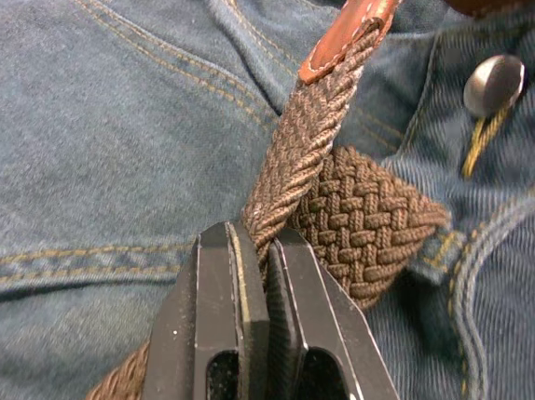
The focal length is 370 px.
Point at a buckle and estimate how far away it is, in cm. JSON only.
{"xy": [246, 361], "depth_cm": 6.1}
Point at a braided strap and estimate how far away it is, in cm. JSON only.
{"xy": [363, 220], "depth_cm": 8.4}
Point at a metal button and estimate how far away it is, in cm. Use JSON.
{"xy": [494, 86], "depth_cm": 10.6}
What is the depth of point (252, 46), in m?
0.15
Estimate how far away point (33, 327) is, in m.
0.09
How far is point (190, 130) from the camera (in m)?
0.13
